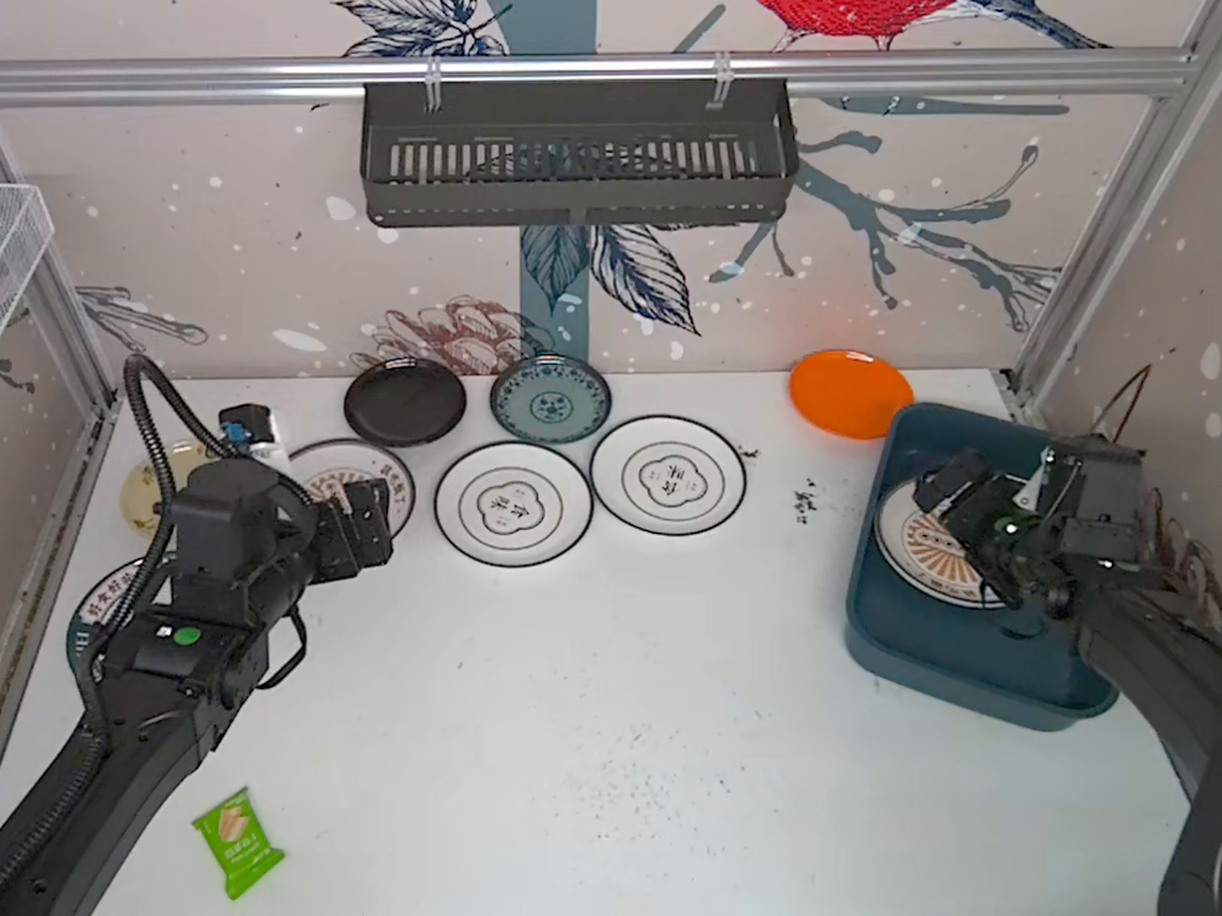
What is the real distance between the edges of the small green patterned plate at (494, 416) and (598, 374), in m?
0.14
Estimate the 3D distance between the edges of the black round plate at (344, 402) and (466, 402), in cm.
14.9
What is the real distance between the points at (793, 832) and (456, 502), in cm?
48.4
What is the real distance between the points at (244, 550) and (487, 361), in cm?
66.8
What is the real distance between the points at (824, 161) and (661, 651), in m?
0.55
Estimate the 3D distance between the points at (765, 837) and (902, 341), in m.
0.65
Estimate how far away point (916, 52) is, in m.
0.95
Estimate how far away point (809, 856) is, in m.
0.86
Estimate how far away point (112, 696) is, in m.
0.55
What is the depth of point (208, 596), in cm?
61.8
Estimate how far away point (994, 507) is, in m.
0.82
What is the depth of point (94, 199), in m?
1.07
